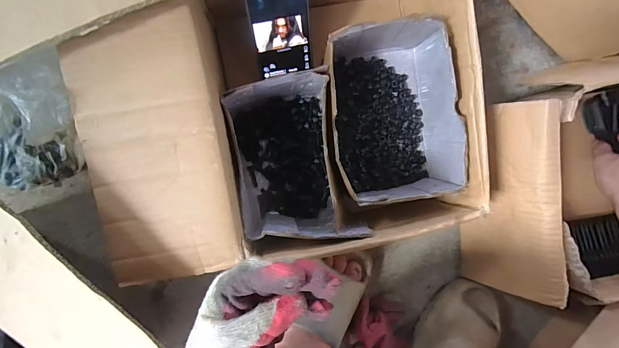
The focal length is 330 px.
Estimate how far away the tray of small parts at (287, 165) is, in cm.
42.7
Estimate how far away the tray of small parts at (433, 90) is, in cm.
43.4
